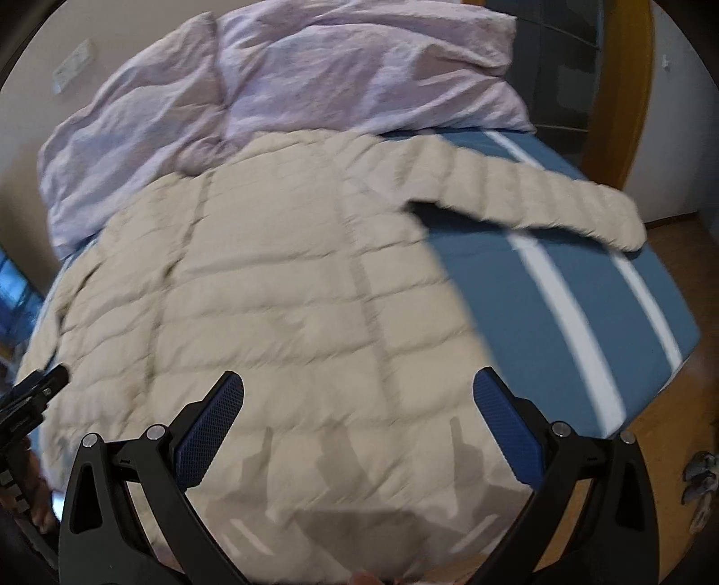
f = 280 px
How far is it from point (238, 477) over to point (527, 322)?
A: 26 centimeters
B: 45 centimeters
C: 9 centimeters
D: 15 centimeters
A
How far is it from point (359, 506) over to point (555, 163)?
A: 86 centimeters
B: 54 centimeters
B
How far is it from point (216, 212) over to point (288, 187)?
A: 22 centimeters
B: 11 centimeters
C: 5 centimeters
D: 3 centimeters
B
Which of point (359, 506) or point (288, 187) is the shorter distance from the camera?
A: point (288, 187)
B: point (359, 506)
B
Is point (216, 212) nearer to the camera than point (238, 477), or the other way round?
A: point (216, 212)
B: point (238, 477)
B
